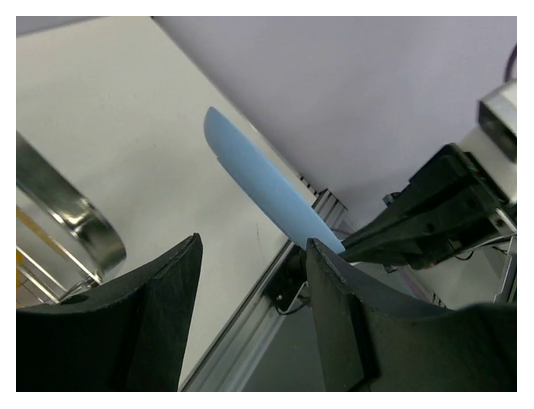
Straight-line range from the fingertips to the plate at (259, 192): 9.5 cm.
